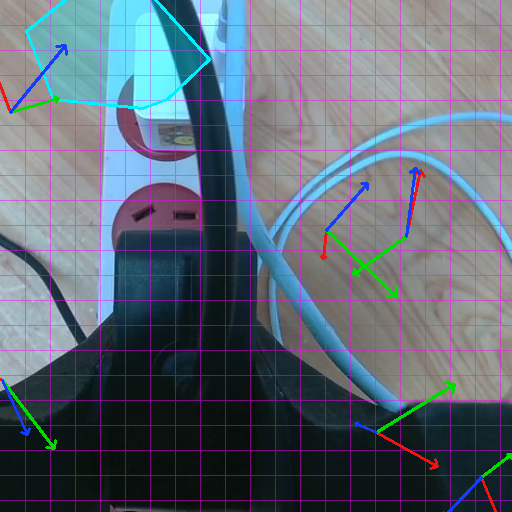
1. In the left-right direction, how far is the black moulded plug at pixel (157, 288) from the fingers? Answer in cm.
left by 0.6
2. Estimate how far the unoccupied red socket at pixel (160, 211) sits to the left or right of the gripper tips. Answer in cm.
left by 1.0
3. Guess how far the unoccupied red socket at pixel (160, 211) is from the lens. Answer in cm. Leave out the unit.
16.2
